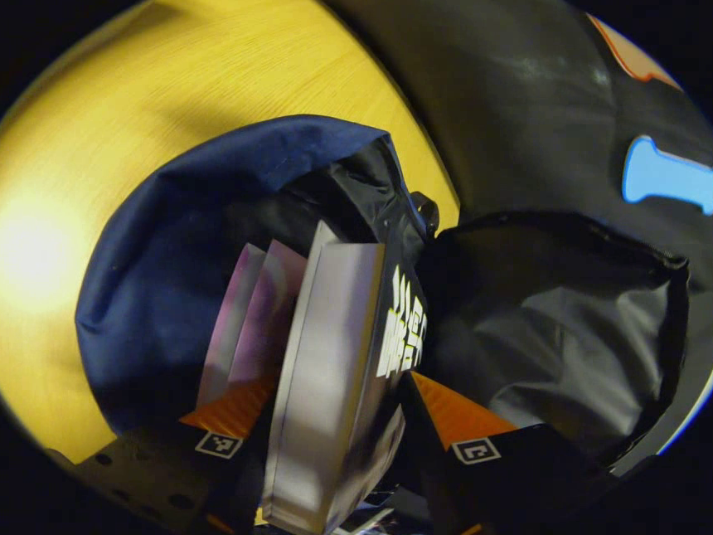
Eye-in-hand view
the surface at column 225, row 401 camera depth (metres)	0.091
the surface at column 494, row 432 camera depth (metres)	0.064
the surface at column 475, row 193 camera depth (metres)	0.510
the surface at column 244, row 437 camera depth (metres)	0.064
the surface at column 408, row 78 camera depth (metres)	0.288
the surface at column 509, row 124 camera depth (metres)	0.293
